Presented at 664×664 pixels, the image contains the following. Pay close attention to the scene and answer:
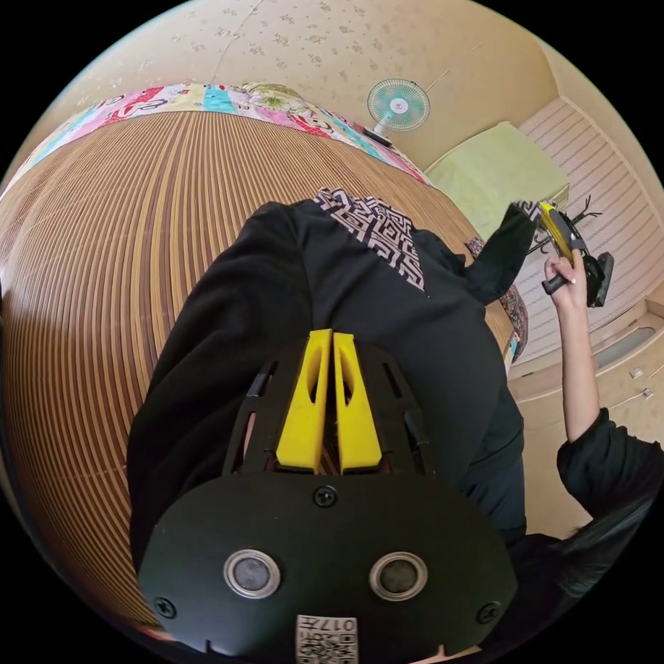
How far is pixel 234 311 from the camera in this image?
0.497 ft

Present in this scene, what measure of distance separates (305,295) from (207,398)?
12.7cm

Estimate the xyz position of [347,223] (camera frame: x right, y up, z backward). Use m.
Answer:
(0.022, 0.155, -0.269)

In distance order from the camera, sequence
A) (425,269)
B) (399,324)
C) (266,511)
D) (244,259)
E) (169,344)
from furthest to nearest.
(425,269) → (399,324) → (244,259) → (169,344) → (266,511)

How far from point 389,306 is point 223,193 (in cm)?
25.5

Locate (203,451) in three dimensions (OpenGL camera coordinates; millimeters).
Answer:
(-83, -75, -102)

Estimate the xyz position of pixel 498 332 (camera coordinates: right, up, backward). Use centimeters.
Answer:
(49.8, 0.2, -49.2)

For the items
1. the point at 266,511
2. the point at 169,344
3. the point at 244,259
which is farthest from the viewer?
the point at 244,259

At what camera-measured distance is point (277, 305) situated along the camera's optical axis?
0.176 m

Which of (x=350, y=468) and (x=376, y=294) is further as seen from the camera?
(x=376, y=294)

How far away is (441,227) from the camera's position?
61.1 cm

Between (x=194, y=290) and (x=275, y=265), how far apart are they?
0.260ft

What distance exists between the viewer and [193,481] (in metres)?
0.089

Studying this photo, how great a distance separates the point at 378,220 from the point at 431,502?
0.375 meters

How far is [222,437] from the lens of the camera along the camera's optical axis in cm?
11.3

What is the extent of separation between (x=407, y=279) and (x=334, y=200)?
0.551 feet

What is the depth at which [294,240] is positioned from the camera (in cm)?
21.8

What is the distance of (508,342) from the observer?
1.698ft

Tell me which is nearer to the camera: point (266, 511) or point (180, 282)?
point (266, 511)

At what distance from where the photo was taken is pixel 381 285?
25.1 centimetres

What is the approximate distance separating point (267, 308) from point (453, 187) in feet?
7.997

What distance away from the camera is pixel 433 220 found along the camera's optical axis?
59.5cm
